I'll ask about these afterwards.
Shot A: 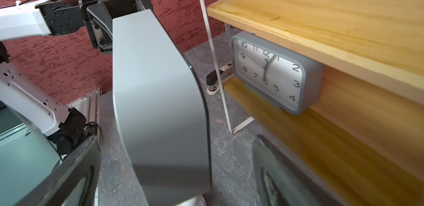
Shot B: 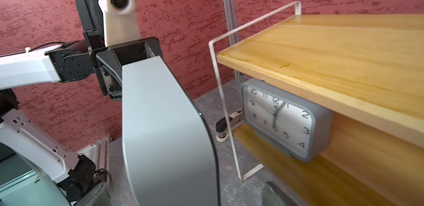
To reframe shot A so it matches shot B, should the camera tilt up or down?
Up

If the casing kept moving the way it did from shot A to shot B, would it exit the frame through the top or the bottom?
The bottom

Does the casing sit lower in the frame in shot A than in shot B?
No

